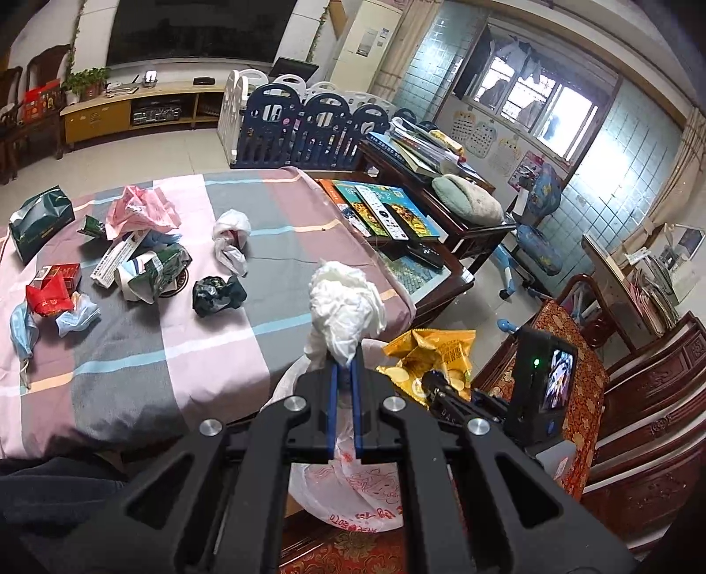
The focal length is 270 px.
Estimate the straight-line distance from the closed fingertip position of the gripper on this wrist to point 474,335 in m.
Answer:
0.240

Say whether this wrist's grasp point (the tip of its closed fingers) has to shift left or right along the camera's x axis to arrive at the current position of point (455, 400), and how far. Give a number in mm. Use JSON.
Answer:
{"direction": "right", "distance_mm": 93}

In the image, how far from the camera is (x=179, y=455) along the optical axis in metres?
0.050

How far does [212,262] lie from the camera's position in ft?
1.373

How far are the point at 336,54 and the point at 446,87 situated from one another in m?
1.154

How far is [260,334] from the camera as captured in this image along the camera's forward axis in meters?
0.366

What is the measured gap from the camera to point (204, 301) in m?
0.320

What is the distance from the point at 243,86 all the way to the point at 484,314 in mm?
1934

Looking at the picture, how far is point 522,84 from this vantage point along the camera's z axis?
2284mm

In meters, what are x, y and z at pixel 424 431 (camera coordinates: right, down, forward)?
(0.023, 0.041, 0.065)

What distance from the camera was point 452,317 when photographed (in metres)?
1.277

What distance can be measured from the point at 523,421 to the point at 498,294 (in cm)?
175.0

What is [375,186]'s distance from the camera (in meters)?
0.774

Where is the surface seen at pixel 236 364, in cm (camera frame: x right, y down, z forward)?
(-13.6, 10.4, 32.4)

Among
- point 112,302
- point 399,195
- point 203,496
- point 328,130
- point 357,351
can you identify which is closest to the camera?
point 203,496

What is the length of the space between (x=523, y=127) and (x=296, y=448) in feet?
13.187

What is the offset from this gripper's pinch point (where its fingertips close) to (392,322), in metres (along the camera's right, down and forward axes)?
(0.091, 0.033, 0.343)

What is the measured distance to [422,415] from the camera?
7.2 cm

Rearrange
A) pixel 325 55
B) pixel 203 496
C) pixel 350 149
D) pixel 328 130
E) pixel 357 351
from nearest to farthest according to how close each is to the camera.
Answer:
1. pixel 203 496
2. pixel 357 351
3. pixel 328 130
4. pixel 350 149
5. pixel 325 55

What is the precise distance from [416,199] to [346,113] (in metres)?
1.230

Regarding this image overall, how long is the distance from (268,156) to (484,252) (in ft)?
4.638

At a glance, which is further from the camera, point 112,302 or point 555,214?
point 555,214

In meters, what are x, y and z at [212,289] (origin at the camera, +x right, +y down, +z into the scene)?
(-0.173, 0.007, 0.336)

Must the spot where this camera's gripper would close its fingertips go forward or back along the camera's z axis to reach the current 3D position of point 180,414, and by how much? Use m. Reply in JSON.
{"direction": "forward", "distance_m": 0.129}

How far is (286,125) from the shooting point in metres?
1.477

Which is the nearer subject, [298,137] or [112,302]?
[112,302]
